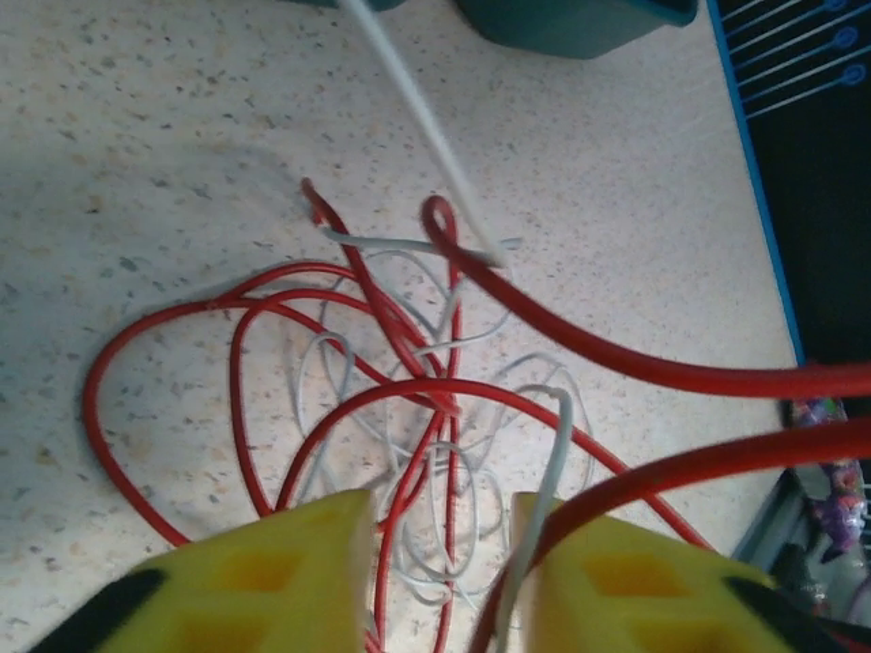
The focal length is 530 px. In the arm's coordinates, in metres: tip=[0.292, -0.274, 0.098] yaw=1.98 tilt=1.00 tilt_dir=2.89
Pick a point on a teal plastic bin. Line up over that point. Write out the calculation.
Teal plastic bin: at (561, 27)
Going straight down, the gripper lands at: (248, 497)
Gap right in the picture ≈ 0.117 m
Gap up in the picture ≈ 0.213 m
Picture right, in the arm's axes = (cos(yaw), sin(yaw)) = (cos(1.98), sin(1.98)) = (-0.398, 0.917)
Picture up, in the arm's axes = (-sin(yaw), cos(yaw)) = (-0.917, -0.398)
Move = gap right × picture right + gap up × picture up = 0.117 × (-0.398, 0.917) + 0.213 × (-0.917, -0.398) = (-0.242, 0.023) m
New position = tip + move = (0.292, -0.274) + (-0.242, 0.023) = (0.050, -0.251) m
Distance to move = √((-0.242)² + 0.023²) = 0.243 m
Lined up already (within 0.02 m)? 0.243 ≥ 0.02, so no
